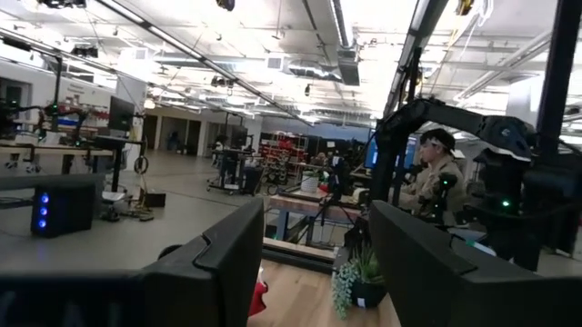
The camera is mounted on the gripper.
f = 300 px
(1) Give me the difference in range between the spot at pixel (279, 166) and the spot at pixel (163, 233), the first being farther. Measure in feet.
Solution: Roughly 6.5 feet farther from the camera.
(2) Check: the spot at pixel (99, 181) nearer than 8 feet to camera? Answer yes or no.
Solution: No.
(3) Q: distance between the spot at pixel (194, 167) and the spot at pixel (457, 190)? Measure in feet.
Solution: roughly 16.9 feet
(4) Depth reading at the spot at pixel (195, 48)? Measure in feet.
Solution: It's roughly 18.1 feet from the lens.
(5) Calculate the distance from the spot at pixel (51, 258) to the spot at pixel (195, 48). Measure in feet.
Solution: About 13.6 feet.
